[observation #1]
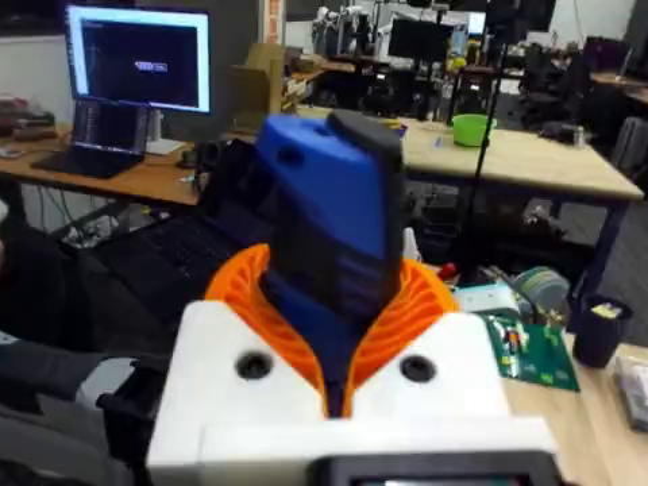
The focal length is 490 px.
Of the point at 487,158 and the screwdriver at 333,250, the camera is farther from the point at 487,158.
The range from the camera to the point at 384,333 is 0.5 feet.
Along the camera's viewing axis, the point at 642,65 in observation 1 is 15.9 feet out.
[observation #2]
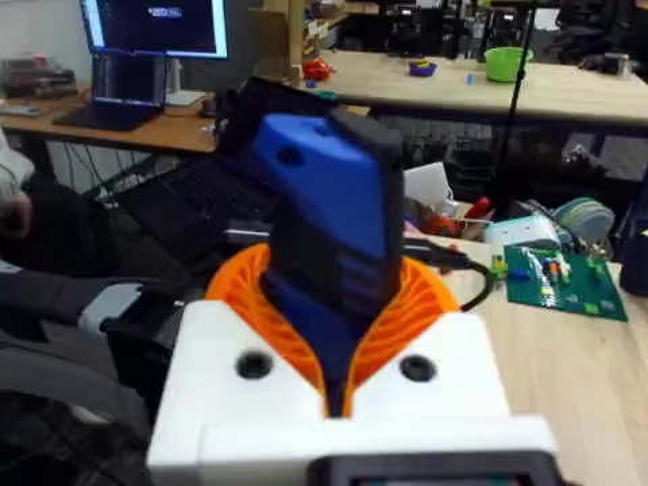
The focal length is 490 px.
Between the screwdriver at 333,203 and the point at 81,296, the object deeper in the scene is the point at 81,296.
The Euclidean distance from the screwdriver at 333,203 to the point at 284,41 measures 7.3 feet.
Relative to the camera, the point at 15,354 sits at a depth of 1.4 feet.
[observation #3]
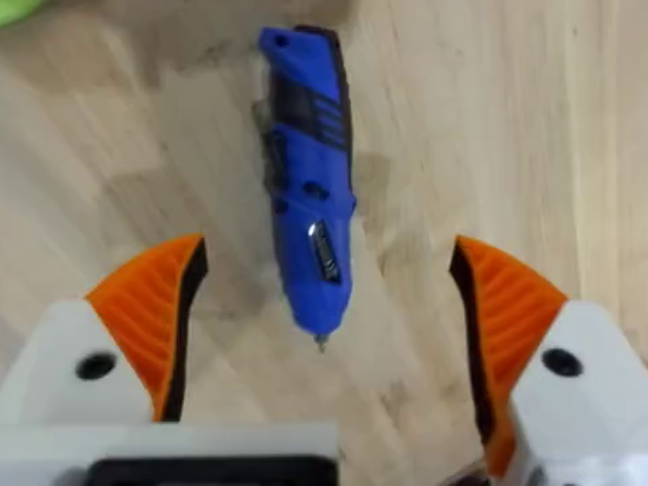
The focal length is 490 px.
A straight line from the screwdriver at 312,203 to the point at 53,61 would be 0.5 feet long.
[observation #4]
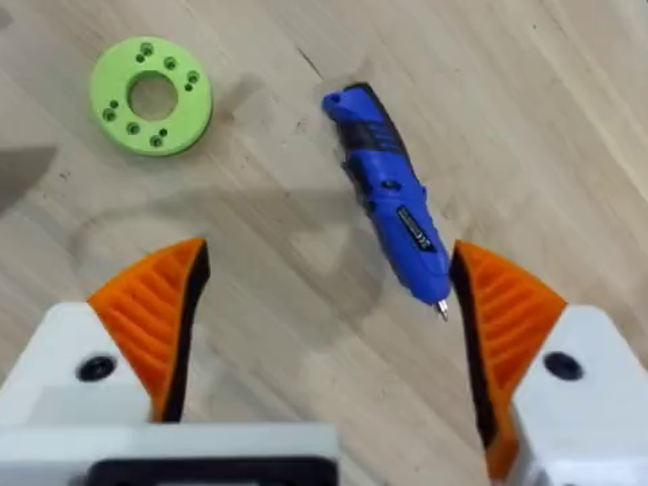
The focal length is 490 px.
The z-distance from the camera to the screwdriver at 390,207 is 1.3 feet.
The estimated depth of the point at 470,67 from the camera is 1.5 feet.
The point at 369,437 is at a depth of 1.6 feet.
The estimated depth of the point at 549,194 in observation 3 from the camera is 1.4 feet.
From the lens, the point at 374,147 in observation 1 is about 0.5 feet away.
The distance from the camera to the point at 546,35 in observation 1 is 18.5 feet.
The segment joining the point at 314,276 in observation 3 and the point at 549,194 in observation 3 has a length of 0.8 feet.
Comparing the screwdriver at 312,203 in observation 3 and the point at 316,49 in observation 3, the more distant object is the screwdriver at 312,203 in observation 3.
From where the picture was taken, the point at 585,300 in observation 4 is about 1.8 feet away.
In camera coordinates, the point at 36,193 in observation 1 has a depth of 8.7 feet.
